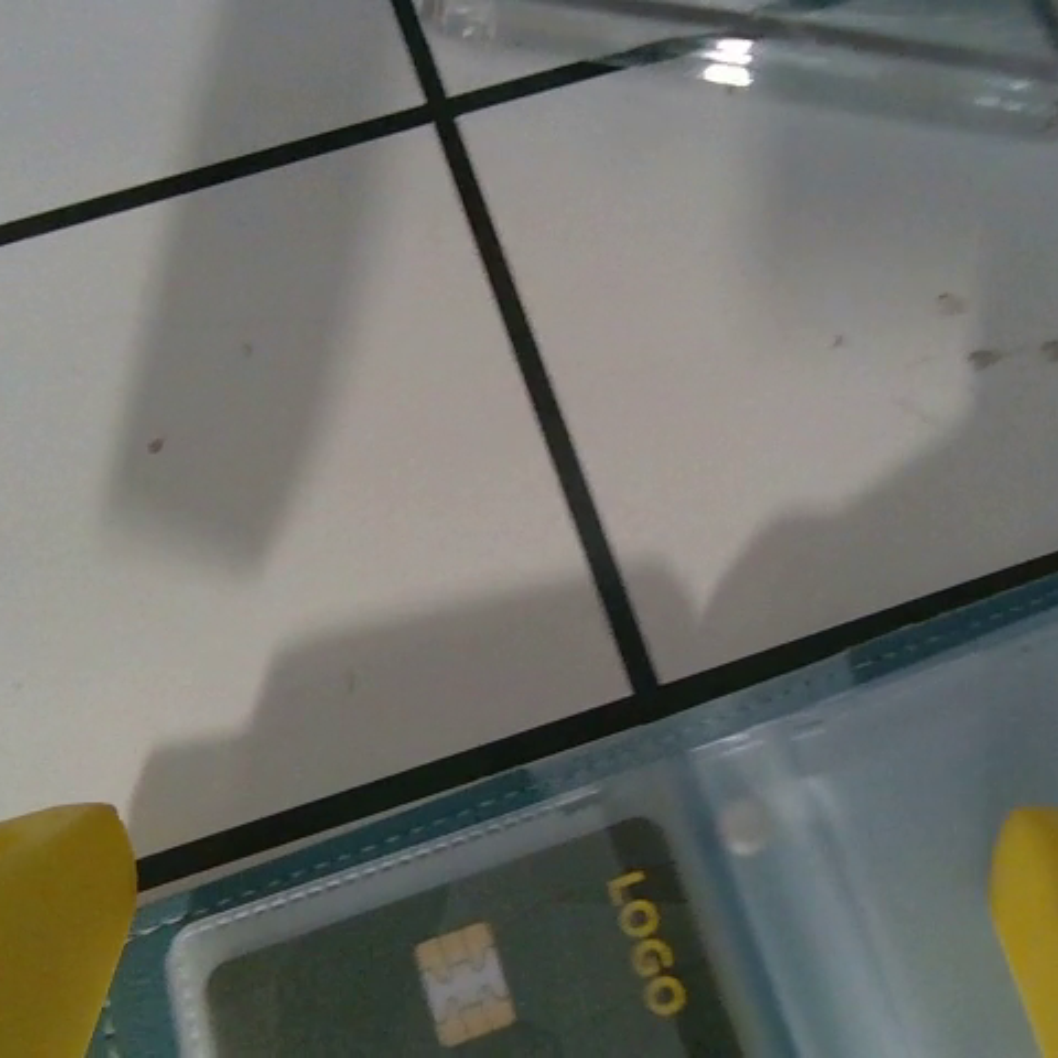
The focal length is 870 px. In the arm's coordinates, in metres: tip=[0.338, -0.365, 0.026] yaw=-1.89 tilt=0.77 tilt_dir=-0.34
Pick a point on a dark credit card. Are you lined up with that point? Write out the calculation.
Dark credit card: pixel (508, 973)
Spot straight below the gripper: (557, 847)
Offset right in the image ≈ -0.005 m
Offset up in the image ≈ -0.013 m
Image right, in the arm's axes = (cos(yaw), sin(yaw)) = (cos(-1.89), sin(-1.89)) = (-0.314, -0.949)
Image up, in the arm's axes = (-sin(yaw), cos(yaw)) = (0.949, -0.314)
Move = offset right · image right + offset up · image up = -0.005 · (-0.314, -0.949) + (-0.013) · (0.949, -0.314) = (-0.011, 0.009) m
Target = tip + move = (0.338, -0.365) + (-0.011, 0.009) = (0.327, -0.356) m
Length of the move = √((-0.011)² + 0.009²) = 0.014 m
Lined up (within 0.02 m)? 0.014 < 0.02, so yes
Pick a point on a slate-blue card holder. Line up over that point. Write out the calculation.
Slate-blue card holder: pixel (946, 739)
Spot straight below the gripper: (557, 847)
Offset right in the image ≈ 0.051 m
Offset up in the image ≈ 0.013 m
Image right, in the arm's axes = (cos(yaw), sin(yaw)) = (cos(-1.89), sin(-1.89)) = (-0.314, -0.949)
Image up, in the arm's axes = (-sin(yaw), cos(yaw)) = (0.949, -0.314)
Move = offset right · image right + offset up · image up = 0.051 · (-0.314, -0.949) + 0.013 · (0.949, -0.314) = (-0.004, -0.052) m
Target = tip + move = (0.338, -0.365) + (-0.004, -0.052) = (0.334, -0.417) m
Length of the move = √((-0.004)² + (-0.052)²) = 0.052 m
Already lined up (within 0.02 m)? 0.052 ≥ 0.02, so no
